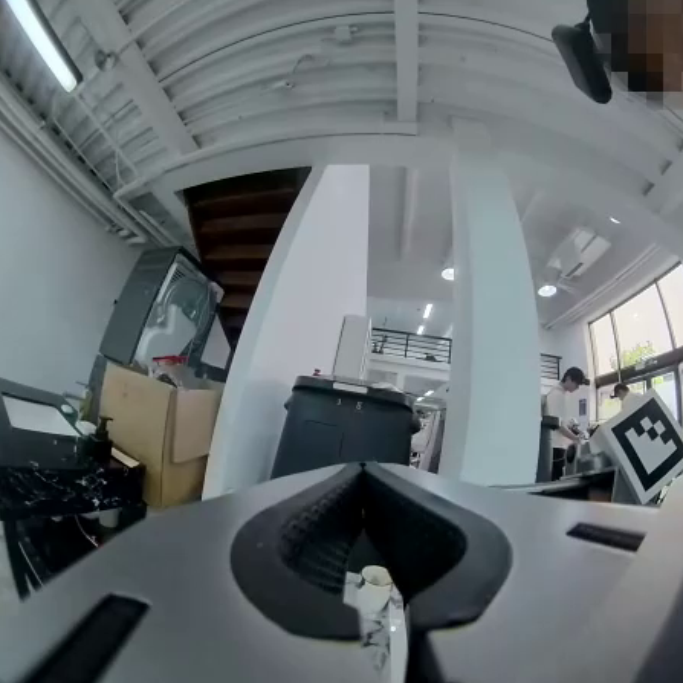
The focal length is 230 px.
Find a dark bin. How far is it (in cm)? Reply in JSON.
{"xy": [336, 428], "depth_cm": 85.3}
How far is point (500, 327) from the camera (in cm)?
58.9
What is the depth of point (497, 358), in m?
0.563
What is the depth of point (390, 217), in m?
4.469
